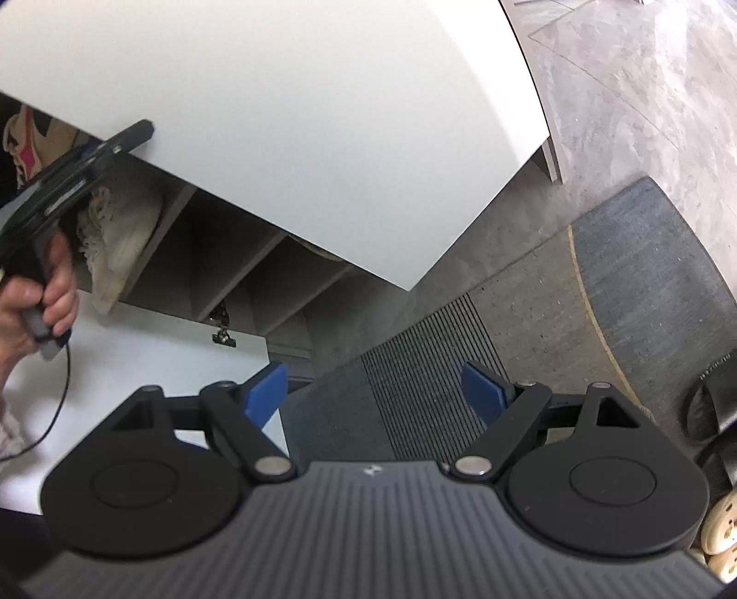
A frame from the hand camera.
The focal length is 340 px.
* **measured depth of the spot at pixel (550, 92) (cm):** 67.2
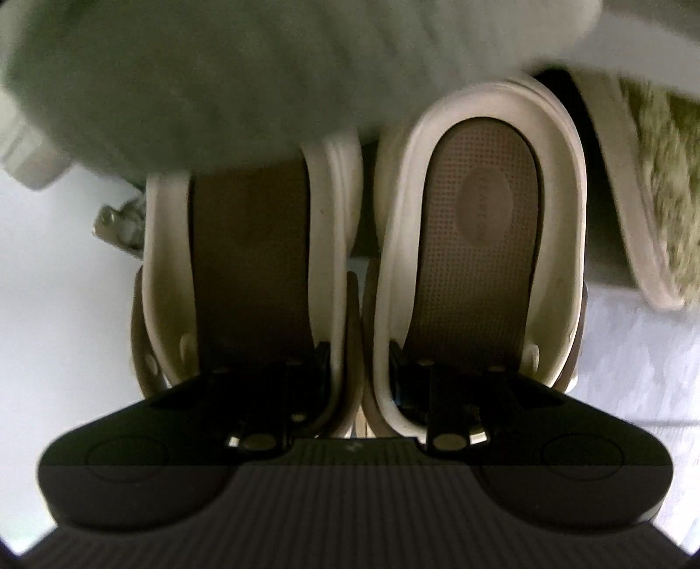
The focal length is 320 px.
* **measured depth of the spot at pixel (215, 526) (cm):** 3.3
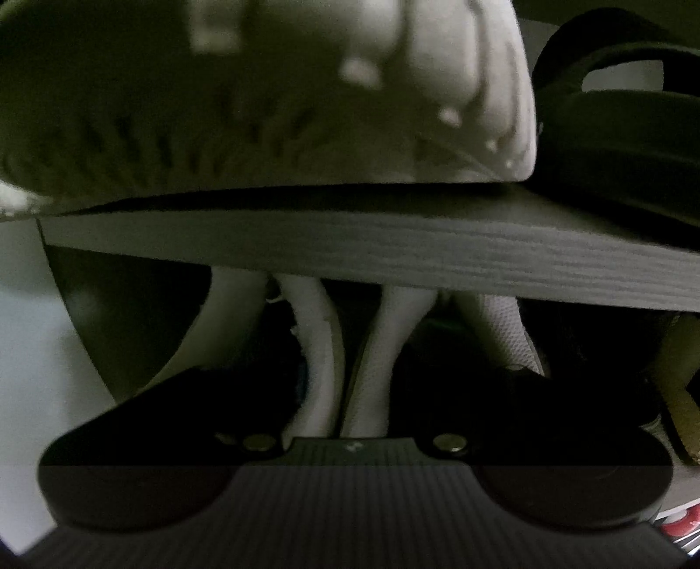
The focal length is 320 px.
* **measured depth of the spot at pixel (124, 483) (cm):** 3.8
